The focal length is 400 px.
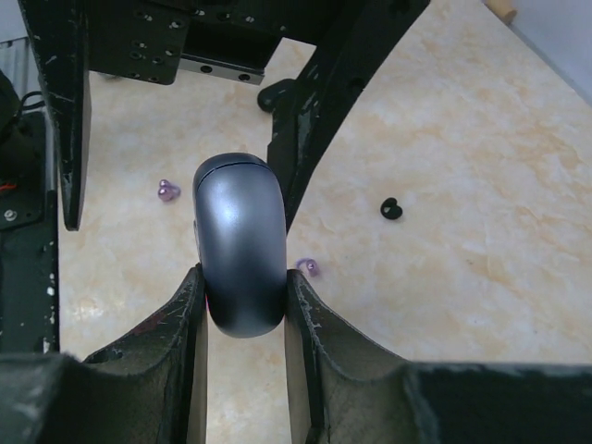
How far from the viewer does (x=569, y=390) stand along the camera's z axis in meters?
0.034

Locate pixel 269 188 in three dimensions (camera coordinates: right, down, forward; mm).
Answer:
(-8, -10, 118)

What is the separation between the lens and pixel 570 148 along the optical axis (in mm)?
522

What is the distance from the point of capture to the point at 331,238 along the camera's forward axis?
1.496ft

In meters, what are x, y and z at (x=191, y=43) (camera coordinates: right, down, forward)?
(-0.049, -0.084, 0.184)

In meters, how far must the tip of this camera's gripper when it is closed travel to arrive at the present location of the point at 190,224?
0.337

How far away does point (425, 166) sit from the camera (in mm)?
507

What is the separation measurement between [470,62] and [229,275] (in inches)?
24.29

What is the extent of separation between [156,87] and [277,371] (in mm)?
449

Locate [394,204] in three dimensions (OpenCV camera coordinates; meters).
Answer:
(0.112, -0.020, 0.469)

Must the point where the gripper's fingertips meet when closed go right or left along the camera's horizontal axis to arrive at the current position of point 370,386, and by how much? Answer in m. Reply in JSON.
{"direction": "right", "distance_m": 0.024}

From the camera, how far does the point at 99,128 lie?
0.548 meters

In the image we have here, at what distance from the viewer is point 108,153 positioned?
1.719 ft

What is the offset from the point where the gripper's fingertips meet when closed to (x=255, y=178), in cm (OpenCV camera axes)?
(0.5, -3.4, -3.1)

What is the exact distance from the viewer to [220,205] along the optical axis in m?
0.112

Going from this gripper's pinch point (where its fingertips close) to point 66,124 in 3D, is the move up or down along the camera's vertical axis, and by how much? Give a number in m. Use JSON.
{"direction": "up", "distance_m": 0.056}

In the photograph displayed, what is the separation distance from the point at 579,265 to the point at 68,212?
1.589 feet

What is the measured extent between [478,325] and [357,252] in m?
0.137

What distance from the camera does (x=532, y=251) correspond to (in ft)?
1.471

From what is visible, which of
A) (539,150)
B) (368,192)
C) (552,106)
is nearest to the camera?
(368,192)

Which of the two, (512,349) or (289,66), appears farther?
(289,66)

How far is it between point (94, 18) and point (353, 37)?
10.0 cm

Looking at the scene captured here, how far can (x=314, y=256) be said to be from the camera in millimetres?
444

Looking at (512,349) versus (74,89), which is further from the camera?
(512,349)

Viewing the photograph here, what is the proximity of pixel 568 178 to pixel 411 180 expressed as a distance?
183mm

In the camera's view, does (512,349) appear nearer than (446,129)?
Yes

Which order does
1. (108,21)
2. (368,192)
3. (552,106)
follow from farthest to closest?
(552,106)
(368,192)
(108,21)
